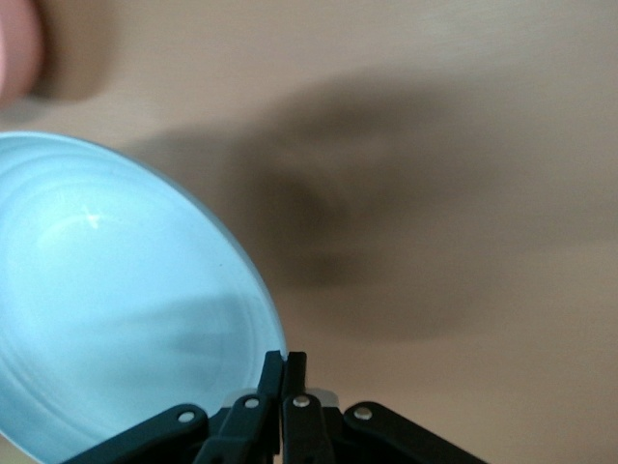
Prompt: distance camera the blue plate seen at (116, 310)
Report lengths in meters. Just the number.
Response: 0.191

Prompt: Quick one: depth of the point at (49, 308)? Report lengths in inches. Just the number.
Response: 7.7

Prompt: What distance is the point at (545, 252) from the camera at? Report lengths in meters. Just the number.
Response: 0.245

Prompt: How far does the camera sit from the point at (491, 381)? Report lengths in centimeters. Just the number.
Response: 29.4

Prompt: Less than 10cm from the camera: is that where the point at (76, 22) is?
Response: no

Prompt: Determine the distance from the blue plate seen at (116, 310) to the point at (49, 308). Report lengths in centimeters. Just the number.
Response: 3.8

